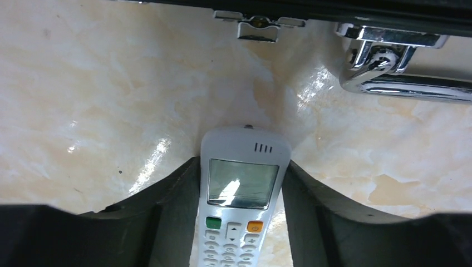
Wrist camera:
Centering the tool tip on the smooth white remote calls for a sideways translation of 0.4cm right.
